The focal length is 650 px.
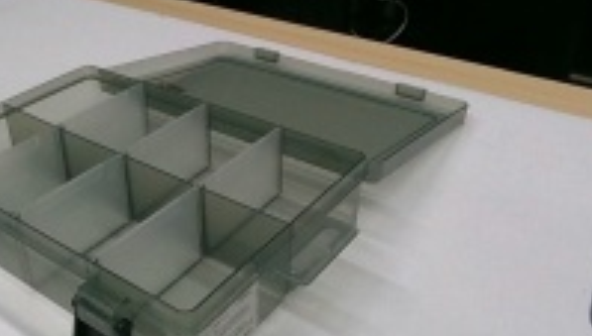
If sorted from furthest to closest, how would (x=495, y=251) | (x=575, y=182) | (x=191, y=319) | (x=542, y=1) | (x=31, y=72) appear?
(x=542, y=1), (x=31, y=72), (x=575, y=182), (x=495, y=251), (x=191, y=319)

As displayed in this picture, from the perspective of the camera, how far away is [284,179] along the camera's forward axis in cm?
34.6

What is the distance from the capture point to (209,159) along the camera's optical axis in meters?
0.37

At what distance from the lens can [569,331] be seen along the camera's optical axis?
0.27 m

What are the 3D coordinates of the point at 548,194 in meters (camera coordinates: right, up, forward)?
(0.131, -0.014, 0.358)

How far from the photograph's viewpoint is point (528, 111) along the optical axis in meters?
0.44

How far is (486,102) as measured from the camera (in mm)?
446

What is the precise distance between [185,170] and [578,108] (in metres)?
0.29

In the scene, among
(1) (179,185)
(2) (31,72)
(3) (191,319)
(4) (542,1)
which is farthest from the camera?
(4) (542,1)

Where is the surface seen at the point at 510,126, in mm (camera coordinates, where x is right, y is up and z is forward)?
(131, 26, 420)

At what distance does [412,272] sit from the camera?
30.1 centimetres

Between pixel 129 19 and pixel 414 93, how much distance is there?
28.5 cm

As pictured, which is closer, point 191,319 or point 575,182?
point 191,319

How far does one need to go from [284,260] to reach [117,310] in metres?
0.07

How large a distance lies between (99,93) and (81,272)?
184 millimetres

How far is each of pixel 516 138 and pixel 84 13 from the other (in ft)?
1.32

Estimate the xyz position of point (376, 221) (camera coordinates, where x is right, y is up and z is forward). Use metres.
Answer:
(0.039, -0.027, 0.333)

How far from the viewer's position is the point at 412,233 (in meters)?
0.33

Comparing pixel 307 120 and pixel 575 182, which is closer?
pixel 575 182

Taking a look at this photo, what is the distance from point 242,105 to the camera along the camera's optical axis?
429 mm

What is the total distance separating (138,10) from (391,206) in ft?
1.21

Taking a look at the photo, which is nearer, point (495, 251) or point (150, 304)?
point (150, 304)

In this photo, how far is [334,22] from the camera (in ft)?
5.24
